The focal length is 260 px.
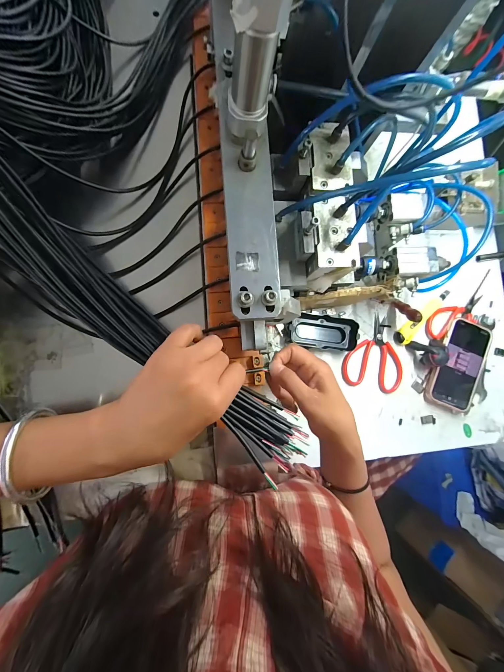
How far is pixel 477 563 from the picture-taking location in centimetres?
78.8

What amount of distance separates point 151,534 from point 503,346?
0.615 meters

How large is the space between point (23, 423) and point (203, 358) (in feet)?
0.440

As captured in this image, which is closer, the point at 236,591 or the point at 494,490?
the point at 236,591

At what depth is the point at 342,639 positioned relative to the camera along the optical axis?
0.153 meters

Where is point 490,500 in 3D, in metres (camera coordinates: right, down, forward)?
(0.715, 0.494, 0.789)

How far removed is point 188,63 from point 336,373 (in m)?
0.458

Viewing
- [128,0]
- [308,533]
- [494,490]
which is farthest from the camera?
[494,490]

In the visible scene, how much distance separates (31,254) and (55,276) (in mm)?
21

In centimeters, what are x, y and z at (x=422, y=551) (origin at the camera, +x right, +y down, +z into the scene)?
(60.4, 76.1, 93.1)

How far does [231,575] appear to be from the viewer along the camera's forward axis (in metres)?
0.183

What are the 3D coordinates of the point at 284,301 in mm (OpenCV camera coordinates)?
(26, -28, 215)

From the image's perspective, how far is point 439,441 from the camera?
44.4 centimetres

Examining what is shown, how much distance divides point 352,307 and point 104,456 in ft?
1.327

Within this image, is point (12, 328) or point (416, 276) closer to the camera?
point (12, 328)

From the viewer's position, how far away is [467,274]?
48.2 centimetres

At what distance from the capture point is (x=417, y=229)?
36.7 centimetres

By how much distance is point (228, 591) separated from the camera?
174 mm

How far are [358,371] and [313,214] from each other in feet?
0.920

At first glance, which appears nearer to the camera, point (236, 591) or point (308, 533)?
point (236, 591)

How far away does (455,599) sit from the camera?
32.52 inches

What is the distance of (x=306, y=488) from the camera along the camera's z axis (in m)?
0.268

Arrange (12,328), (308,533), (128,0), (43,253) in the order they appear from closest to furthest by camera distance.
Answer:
(43,253) < (308,533) < (12,328) < (128,0)
